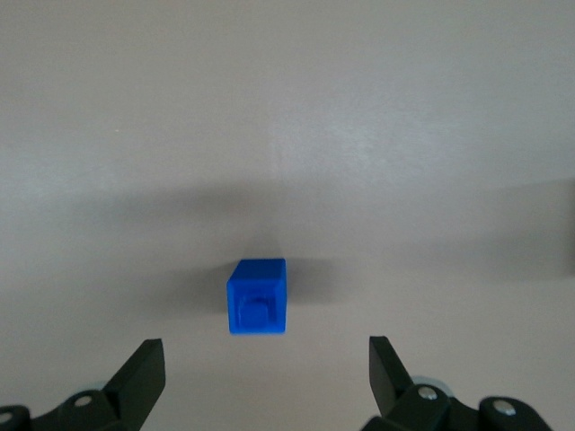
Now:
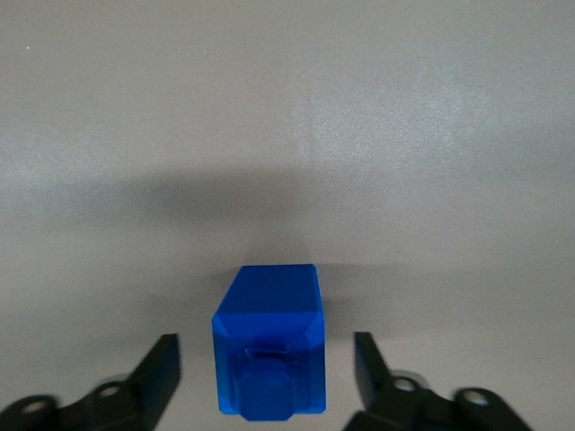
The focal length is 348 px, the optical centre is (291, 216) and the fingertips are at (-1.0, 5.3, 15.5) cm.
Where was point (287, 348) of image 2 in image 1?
[265, 296]
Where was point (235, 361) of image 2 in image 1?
[238, 303]
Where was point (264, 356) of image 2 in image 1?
[253, 301]
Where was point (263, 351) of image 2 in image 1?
[253, 297]
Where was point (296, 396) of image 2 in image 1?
[268, 319]
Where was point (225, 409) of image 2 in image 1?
[232, 329]
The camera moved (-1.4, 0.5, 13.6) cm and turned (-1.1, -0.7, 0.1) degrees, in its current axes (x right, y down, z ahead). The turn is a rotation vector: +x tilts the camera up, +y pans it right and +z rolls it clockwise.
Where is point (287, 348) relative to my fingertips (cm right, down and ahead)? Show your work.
In image 1: (265, 296)
Lens distortion: small
With the camera's turn undone = (265, 296) rotated by (1.1, 0.7, -0.1) degrees = (270, 289)
Parallax in y = 289 - 348 = -59 px
Pixels from centre = 289 - 216 = 73 px
Depth = (focal length · move down - pixels from centre · move ahead) / parallax = (348 · 0.5 - 73 · 13.6) / (-59) = (174 - 992.8) / (-59) = -818.8 / (-59) = 13.9 cm
Right of the camera = (x - centre x) · depth / focal length = (287 - 291) · 13.9 / 348 = -0.2 cm
Down from the camera = (y - centre y) · depth / focal length = (348 - 216) · 13.9 / 348 = 5.3 cm
From the fingertips = (right, down, depth) - fingertips = (-0.2, 5.3, 13.9) - (-1.0, 5.3, 15.5) = (0.8, 0.0, -1.6) cm
Between the fingers? yes
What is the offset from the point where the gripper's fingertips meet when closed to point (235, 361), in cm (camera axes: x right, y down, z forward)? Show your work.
In image 1: (238, 303)
Lens distortion: small
With the camera's turn undone = (238, 303) rotated by (1.1, 0.7, -0.1) degrees = (243, 296)
Parallax in y = 296 - 361 = -65 px
Pixels from centre = 296 - 216 = 80 px
Depth = (focal length · move down - pixels from centre · move ahead) / parallax = (348 · 0.5 - 80 · 13.6) / (-65) = (174 - 1088) / (-65) = -914 / (-65) = 14.1 cm
Right of the camera = (x - centre x) · depth / focal length = (235 - 291) · 14.1 / 348 = -2.3 cm
Down from the camera = (y - centre y) · depth / focal length = (361 - 216) · 14.1 / 348 = 5.9 cm
From the fingertips = (right, down, depth) - fingertips = (-2.3, 5.9, 14.1) - (-1.0, 5.3, 15.5) = (-1.3, 0.6, -1.4) cm
Between the fingers? yes
